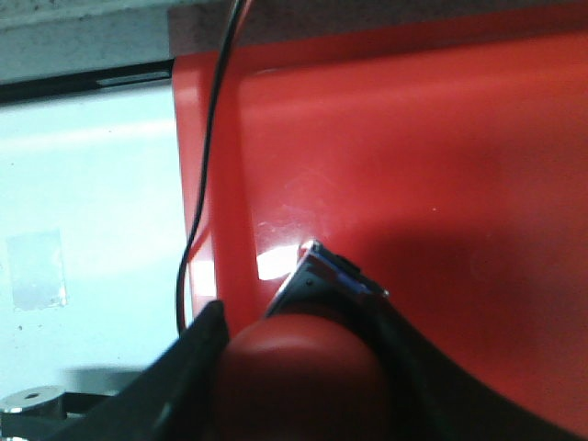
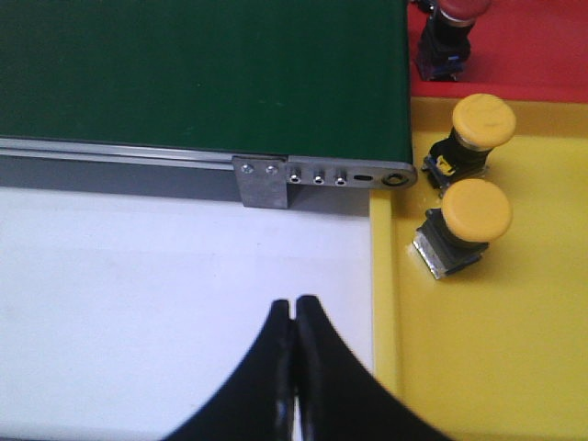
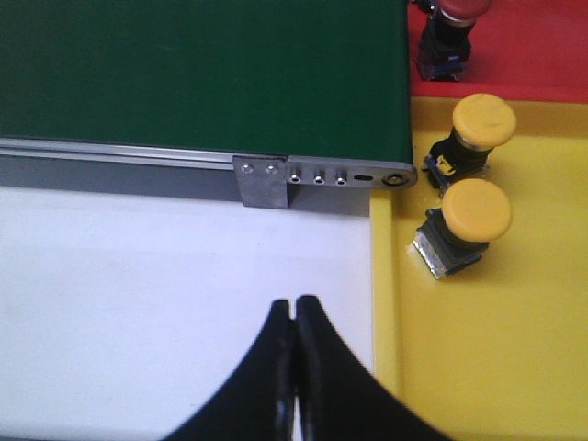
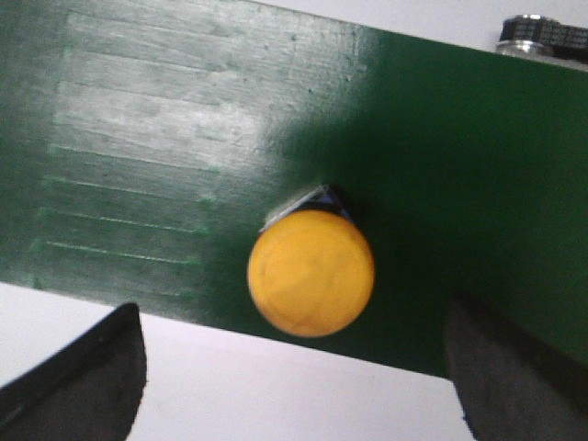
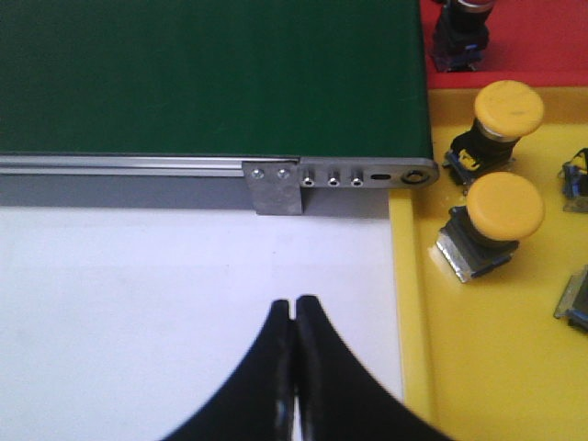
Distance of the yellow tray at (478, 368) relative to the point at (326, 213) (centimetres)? 13.7 cm
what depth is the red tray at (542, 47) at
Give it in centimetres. 37.4 cm
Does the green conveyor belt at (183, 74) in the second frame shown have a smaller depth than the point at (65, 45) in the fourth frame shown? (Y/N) N
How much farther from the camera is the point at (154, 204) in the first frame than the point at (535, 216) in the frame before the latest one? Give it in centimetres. 3.1 cm
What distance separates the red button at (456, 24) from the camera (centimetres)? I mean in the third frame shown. 32.3 cm
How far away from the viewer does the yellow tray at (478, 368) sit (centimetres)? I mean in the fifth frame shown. 27.2 cm
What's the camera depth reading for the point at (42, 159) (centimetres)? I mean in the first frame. 24.6 cm
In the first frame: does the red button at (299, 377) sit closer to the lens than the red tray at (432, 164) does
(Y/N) Y
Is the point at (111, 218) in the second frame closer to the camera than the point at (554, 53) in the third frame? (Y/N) Y
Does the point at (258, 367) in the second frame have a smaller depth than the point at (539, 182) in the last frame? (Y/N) Y
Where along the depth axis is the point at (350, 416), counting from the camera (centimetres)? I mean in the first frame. 8.2 cm
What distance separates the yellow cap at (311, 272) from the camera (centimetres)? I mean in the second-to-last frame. 13.1 cm
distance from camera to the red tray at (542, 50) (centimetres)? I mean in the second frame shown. 39.5 cm
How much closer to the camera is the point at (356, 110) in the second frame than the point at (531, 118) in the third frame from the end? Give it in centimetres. 5.9 cm
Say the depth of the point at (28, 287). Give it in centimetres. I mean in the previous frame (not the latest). 21.4 cm
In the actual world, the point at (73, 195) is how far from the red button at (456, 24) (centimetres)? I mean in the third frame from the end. 30.6 cm
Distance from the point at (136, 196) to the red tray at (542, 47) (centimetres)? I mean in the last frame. 34.6 cm
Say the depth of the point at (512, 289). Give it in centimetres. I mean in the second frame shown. 30.7 cm
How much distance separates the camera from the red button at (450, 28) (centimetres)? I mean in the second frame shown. 33.1 cm
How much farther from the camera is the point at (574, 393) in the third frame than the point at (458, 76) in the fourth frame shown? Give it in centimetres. 8.2 cm
